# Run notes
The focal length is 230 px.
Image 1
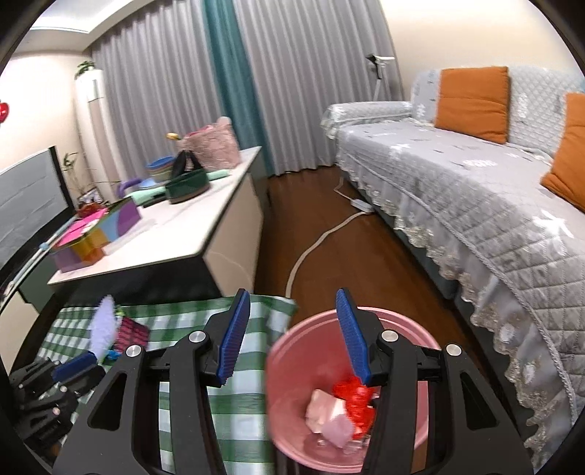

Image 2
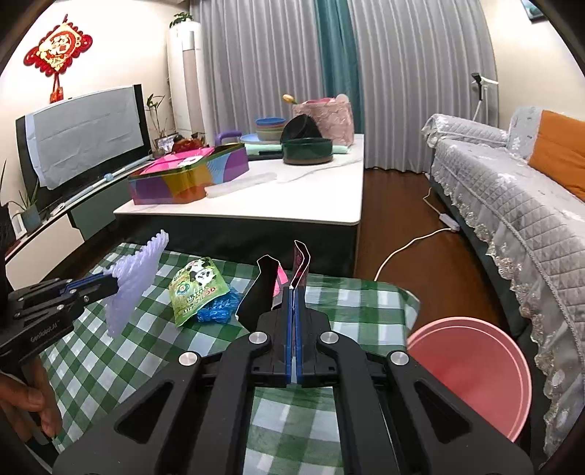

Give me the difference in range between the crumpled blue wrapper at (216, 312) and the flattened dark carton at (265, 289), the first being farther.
I'd say 12.6 cm.

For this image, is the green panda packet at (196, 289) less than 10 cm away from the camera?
no

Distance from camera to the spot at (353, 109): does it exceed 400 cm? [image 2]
no

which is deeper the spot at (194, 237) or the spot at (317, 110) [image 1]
Probably the spot at (317, 110).

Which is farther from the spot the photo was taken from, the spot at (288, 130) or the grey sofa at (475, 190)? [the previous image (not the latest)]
The spot at (288, 130), it's more distant.

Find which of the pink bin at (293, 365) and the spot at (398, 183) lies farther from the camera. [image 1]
It's the spot at (398, 183).

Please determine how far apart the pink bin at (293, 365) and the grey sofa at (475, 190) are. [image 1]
Close to 48.5 cm.

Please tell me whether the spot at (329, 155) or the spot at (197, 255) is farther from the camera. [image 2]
That's the spot at (329, 155).

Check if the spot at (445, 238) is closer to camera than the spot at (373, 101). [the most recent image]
yes

